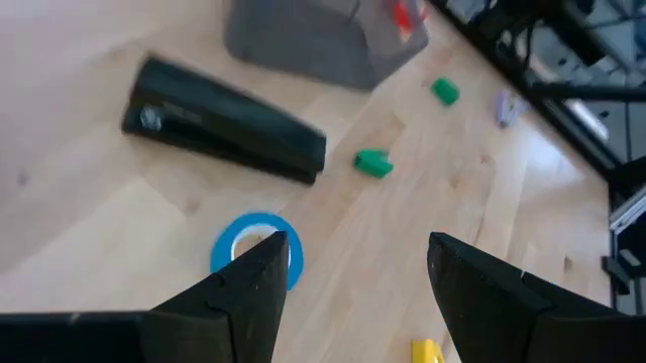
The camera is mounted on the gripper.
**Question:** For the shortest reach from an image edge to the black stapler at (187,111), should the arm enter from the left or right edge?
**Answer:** Left.

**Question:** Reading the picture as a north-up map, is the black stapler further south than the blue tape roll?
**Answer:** No.

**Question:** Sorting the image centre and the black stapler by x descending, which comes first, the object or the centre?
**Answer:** The centre.

